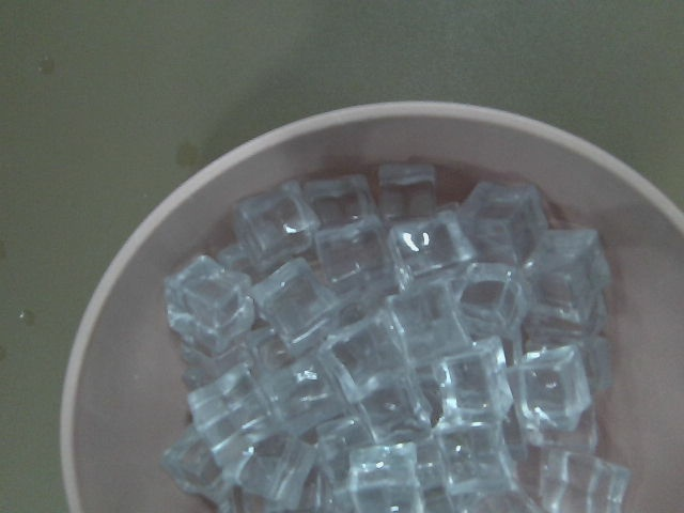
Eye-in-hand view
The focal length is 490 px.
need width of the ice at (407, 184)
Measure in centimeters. 1.9 centimeters
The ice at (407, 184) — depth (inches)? 6.8 inches
